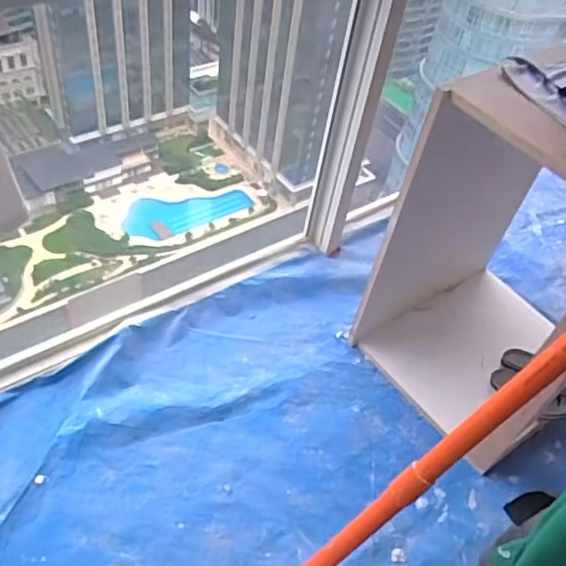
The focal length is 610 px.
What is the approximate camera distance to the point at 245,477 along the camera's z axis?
4.600ft

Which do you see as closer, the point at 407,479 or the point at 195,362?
the point at 407,479

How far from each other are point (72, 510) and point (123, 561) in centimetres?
16.5

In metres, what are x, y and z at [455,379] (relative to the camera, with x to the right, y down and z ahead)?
(0.465, 0.271, 1.656)

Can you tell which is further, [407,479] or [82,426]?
[82,426]

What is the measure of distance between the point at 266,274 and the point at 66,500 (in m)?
0.825

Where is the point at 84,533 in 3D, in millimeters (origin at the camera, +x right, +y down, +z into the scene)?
(-426, 540, 1259)

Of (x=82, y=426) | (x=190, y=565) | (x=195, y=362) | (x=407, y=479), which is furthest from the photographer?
(x=195, y=362)

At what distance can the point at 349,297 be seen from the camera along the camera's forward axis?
1828 millimetres

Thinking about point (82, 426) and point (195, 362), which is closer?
point (82, 426)

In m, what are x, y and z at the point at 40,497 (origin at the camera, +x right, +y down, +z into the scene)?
(-0.542, 0.483, 1.317)

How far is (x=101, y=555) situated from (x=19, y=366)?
53.4 centimetres

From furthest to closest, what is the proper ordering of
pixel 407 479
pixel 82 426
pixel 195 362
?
pixel 195 362 → pixel 82 426 → pixel 407 479

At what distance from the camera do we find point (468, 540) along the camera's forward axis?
4.407 ft

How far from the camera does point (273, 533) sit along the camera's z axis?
1.311 m

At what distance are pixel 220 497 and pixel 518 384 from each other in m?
1.052

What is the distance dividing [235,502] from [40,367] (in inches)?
23.73

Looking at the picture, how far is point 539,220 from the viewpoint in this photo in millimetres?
2191

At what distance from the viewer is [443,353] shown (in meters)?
1.715

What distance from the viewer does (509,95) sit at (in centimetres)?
122.7

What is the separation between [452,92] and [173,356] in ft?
3.021

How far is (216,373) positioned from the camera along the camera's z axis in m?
1.592

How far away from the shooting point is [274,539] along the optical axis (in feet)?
4.270
